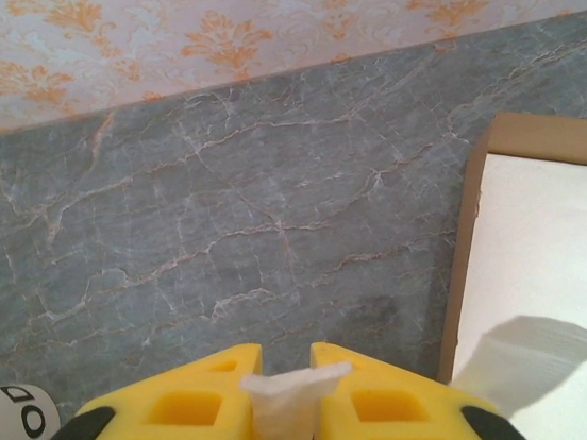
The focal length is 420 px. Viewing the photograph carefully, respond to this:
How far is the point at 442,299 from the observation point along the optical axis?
0.239 metres

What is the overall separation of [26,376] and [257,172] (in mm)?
205

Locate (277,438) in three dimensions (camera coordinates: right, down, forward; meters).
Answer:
(-0.003, 0.039, 0.075)

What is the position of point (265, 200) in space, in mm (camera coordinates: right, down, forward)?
(-18, -13, 270)

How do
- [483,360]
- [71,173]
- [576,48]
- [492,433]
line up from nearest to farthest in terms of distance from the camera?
[492,433], [483,360], [576,48], [71,173]

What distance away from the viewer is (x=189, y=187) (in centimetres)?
28.2

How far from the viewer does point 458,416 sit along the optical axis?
0.205ft

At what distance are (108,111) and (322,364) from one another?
0.293 metres

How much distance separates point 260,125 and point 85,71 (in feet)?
0.403

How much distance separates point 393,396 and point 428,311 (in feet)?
0.587

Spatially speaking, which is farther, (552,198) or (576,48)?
(576,48)

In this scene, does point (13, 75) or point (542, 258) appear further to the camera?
point (13, 75)

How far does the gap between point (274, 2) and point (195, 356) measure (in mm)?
215

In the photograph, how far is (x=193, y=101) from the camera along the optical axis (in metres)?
0.297

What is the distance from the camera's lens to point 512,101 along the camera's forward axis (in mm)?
256

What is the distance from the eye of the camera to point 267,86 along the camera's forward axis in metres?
0.289

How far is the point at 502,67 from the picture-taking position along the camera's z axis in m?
0.262

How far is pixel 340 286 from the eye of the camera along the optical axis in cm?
25.0

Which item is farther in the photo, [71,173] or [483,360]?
[71,173]

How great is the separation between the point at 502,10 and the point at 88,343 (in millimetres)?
339

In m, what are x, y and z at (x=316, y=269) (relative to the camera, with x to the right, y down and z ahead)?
(0.014, 0.030, 0.255)

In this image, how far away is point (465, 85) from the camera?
0.864ft

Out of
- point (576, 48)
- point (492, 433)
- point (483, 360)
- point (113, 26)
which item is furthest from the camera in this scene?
point (576, 48)
